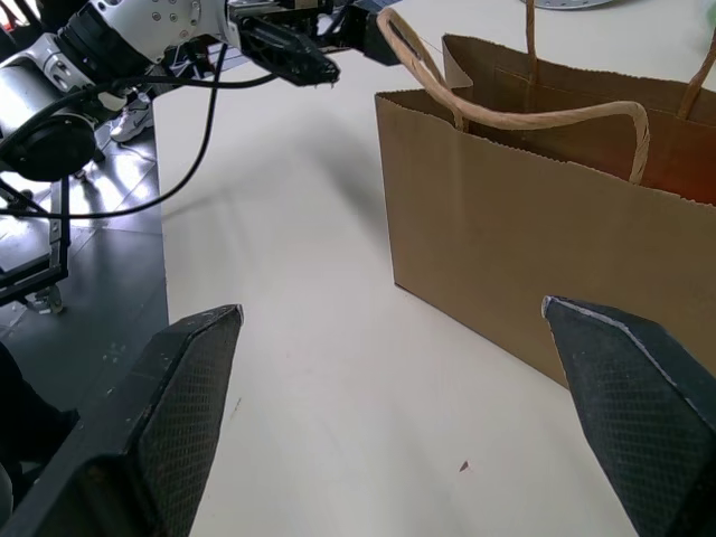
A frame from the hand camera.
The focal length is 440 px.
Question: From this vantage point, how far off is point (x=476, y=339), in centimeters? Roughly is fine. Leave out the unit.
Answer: 29

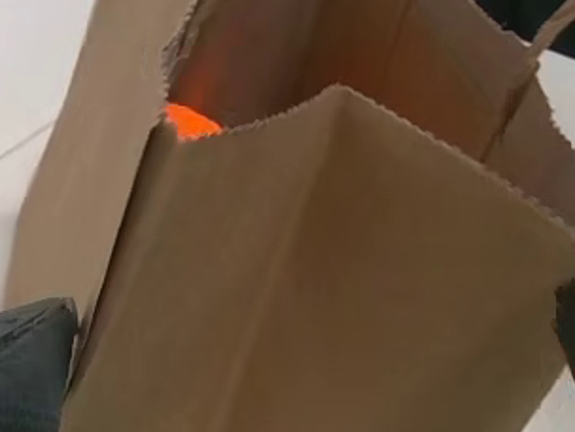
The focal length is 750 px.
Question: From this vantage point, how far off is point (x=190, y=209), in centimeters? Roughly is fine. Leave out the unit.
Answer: 10

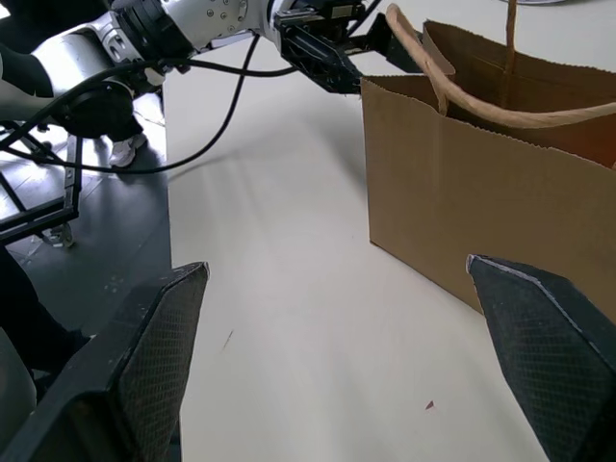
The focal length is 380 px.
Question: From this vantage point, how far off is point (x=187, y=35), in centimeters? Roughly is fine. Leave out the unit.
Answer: 32

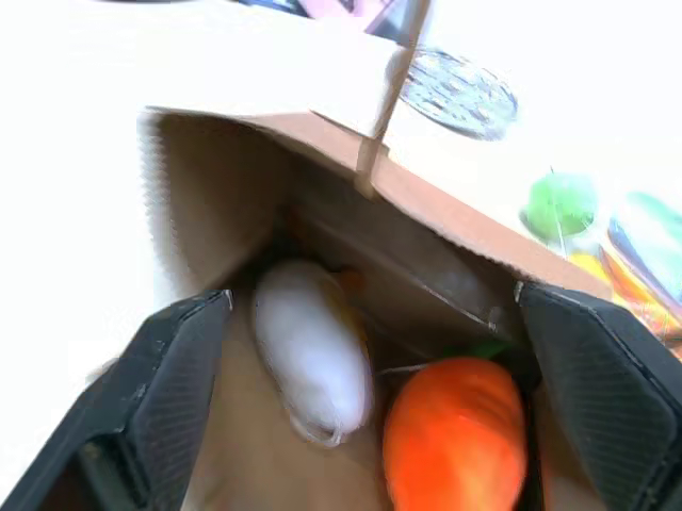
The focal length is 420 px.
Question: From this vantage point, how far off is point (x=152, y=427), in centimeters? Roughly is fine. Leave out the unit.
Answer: 6

